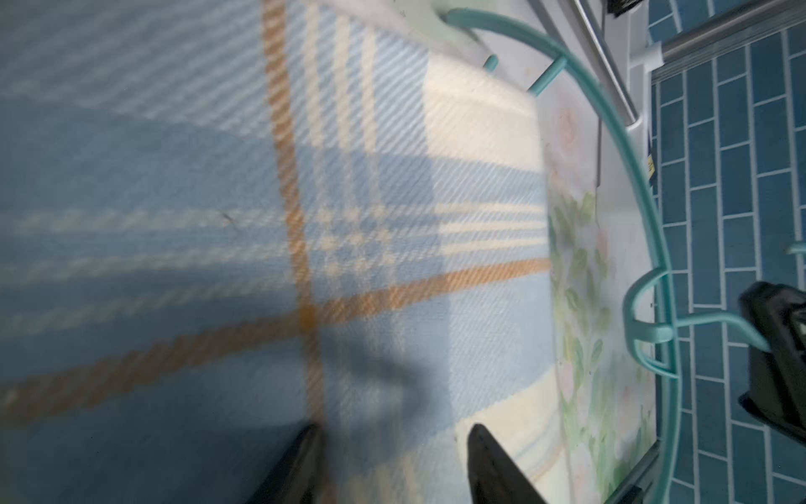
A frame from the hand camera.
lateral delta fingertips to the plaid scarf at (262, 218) 36 mm left
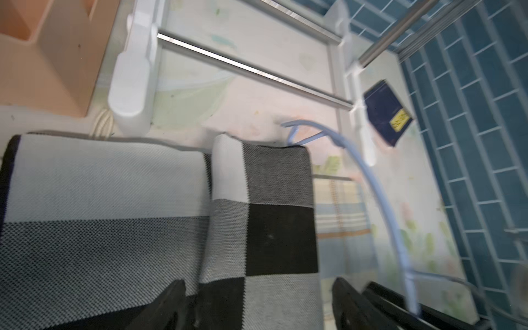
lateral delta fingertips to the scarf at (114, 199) 139 mm left
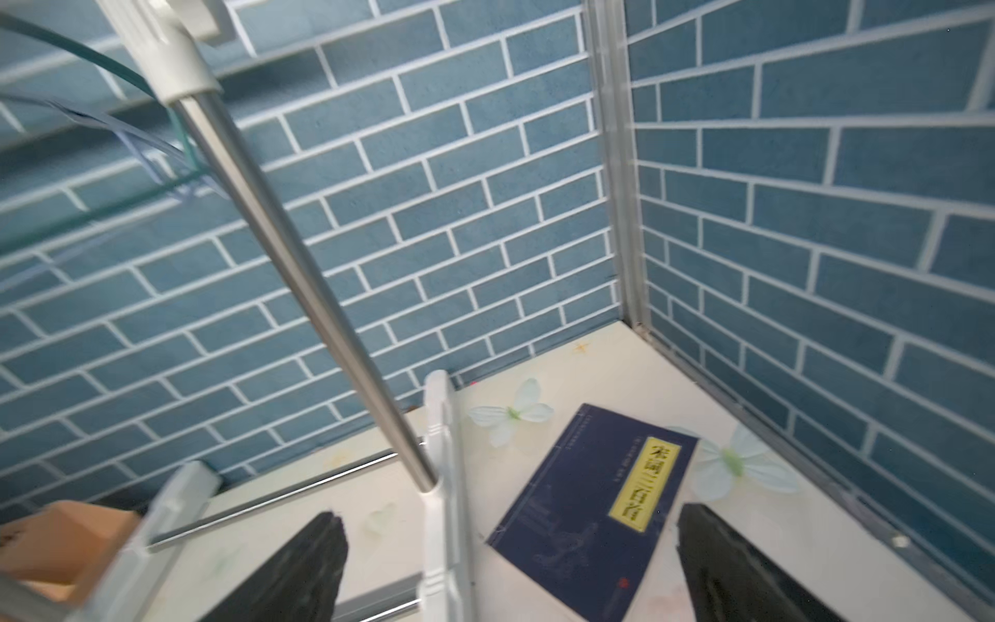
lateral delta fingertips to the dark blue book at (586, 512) 76 mm right
